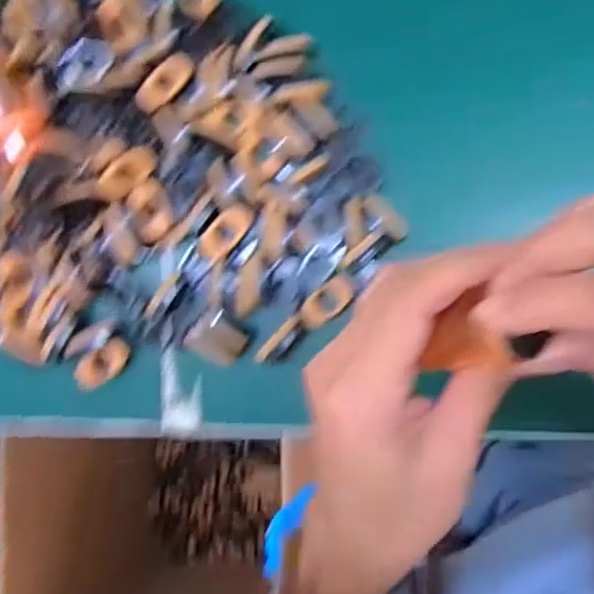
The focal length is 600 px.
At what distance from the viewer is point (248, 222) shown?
0.365 metres

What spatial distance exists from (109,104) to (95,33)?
0.154ft

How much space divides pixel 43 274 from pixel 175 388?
111 mm

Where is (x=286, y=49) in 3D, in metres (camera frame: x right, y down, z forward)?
(-0.006, -0.154, 0.360)

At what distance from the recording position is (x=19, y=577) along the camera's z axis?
2.636 feet

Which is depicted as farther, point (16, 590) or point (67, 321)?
point (16, 590)

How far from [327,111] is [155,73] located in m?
0.112

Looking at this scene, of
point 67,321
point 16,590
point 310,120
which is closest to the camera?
point 310,120

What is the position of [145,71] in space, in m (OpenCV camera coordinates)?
(-0.095, -0.143, 0.376)

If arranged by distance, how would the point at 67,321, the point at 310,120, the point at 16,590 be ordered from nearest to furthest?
the point at 310,120 → the point at 67,321 → the point at 16,590

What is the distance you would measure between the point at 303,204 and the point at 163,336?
0.406 feet

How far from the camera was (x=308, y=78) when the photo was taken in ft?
1.188

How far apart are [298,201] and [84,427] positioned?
19.9 centimetres

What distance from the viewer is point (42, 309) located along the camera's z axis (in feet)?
1.301

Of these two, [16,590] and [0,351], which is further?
[16,590]

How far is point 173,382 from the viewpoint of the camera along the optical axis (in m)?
0.394

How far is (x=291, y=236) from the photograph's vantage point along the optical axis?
36.3 centimetres

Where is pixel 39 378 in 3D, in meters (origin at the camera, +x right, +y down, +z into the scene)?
(-0.159, 0.048, 0.398)

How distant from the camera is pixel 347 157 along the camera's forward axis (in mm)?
355

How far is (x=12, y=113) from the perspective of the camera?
364 mm

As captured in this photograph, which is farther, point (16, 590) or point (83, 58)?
point (16, 590)

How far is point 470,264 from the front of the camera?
18.9 cm

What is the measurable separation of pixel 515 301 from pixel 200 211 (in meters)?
0.240
